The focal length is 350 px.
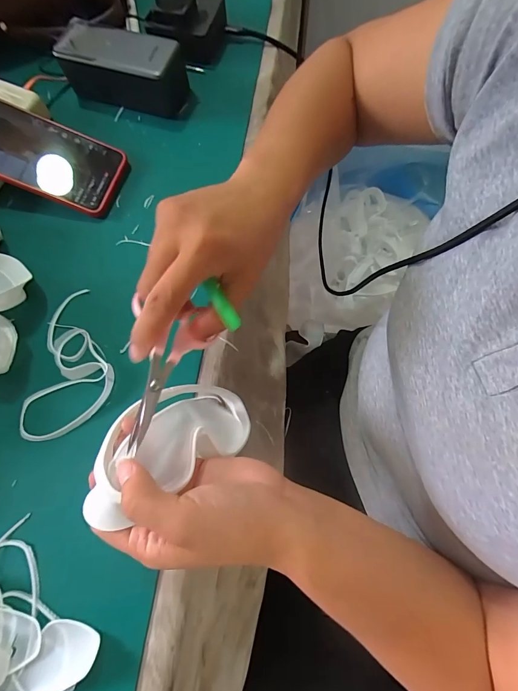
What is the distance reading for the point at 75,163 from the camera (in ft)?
1.130

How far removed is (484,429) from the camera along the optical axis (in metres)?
0.207

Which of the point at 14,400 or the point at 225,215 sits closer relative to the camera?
the point at 225,215

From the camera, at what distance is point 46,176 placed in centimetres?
33.8

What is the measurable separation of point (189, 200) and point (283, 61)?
12.90 inches

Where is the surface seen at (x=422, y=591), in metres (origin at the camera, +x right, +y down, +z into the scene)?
(0.113, 0.170, 0.250)

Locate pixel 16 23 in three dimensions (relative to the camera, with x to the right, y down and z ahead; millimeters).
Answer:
(-289, -381, 400)

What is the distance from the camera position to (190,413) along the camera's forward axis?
0.797 ft

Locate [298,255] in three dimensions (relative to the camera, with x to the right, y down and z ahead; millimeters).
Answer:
(74, -171, 659)

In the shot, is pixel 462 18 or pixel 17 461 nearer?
pixel 462 18

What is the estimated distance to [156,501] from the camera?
18.5 cm

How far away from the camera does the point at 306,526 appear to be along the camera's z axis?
0.205 m

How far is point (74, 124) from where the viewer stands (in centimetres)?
38.4

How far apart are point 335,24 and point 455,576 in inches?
40.21

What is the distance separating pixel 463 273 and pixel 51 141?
391 mm

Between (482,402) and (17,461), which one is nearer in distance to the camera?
(482,402)

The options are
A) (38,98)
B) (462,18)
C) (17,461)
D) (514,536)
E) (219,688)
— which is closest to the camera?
(514,536)

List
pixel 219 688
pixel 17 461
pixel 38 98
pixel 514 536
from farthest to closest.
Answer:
pixel 38 98 > pixel 219 688 > pixel 17 461 > pixel 514 536

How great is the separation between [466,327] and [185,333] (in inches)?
6.88

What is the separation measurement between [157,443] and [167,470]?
0.058 feet

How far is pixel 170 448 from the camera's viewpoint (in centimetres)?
22.7

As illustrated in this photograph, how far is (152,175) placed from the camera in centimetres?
37.2

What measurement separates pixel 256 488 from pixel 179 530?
5.0 centimetres
